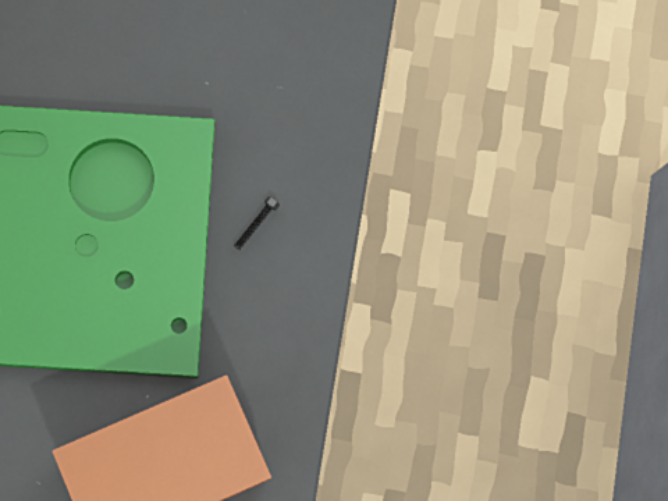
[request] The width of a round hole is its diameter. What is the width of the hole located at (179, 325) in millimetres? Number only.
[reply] 10
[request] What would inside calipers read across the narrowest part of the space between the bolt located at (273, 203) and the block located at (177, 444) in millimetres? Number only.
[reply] 82
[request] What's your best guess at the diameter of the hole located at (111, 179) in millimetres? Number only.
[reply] 51
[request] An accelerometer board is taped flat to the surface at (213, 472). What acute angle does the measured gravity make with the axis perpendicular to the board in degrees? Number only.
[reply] 0
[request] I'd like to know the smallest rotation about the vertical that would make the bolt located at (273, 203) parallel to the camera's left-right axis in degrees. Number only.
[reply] 53
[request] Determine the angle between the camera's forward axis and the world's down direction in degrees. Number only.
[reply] 13
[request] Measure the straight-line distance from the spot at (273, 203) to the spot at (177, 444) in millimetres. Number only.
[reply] 167
